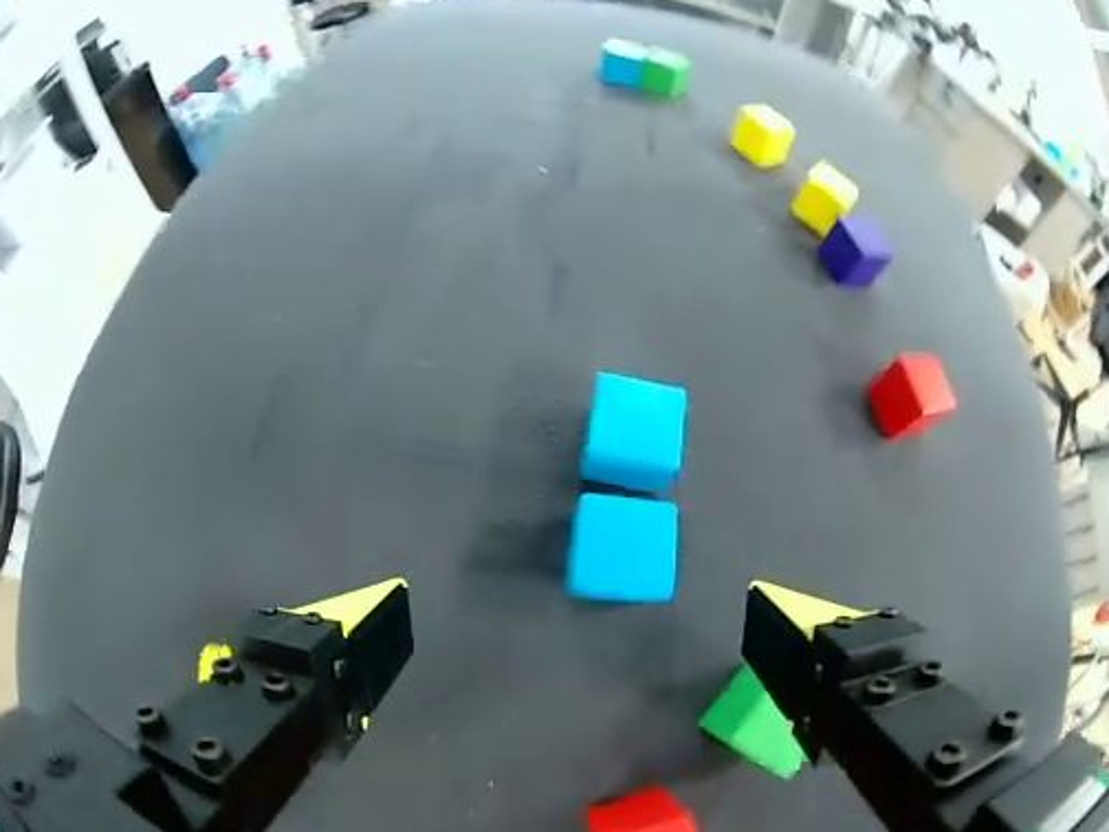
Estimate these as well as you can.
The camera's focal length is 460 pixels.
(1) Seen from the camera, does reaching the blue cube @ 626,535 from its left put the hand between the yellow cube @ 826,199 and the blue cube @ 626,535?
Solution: No
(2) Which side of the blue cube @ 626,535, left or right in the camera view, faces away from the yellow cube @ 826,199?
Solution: Left
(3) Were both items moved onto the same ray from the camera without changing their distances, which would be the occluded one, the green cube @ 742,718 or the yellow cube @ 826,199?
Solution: The yellow cube
